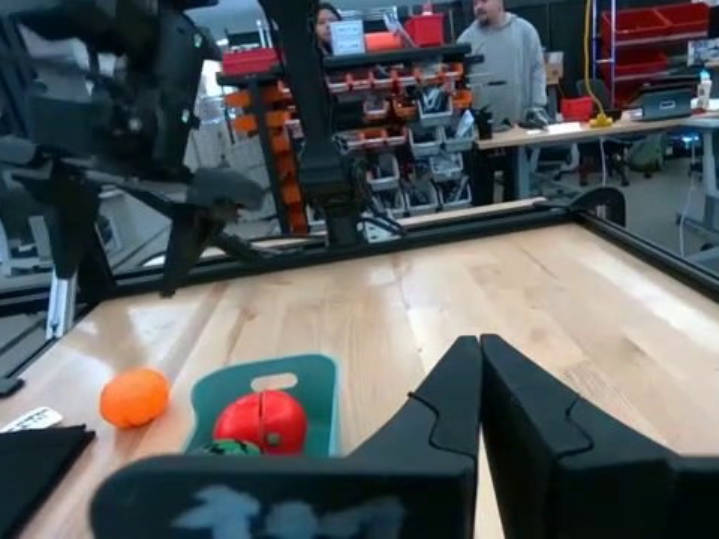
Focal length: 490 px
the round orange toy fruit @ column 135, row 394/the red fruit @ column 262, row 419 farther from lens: The round orange toy fruit.
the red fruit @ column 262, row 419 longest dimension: 5.4 cm.
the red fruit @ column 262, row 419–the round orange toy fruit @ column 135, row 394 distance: 15.9 cm.
